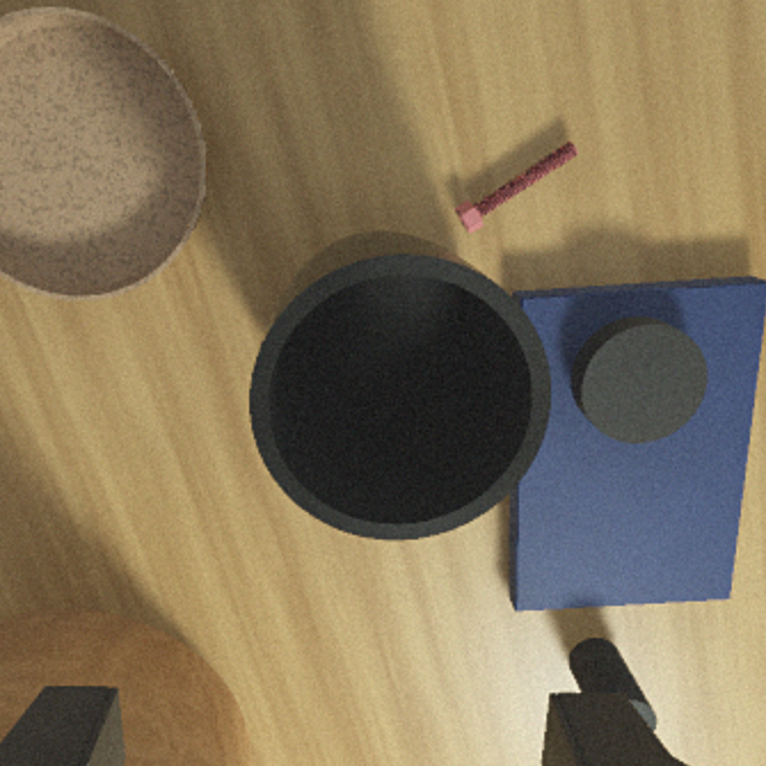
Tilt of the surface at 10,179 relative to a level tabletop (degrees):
0
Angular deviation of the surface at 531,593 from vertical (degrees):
90
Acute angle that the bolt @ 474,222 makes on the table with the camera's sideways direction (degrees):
32
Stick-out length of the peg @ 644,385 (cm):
0.9
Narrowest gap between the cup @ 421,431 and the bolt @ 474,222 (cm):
0.7
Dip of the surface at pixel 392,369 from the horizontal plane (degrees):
0
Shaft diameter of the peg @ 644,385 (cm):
2.9
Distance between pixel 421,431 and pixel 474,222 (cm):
5.0
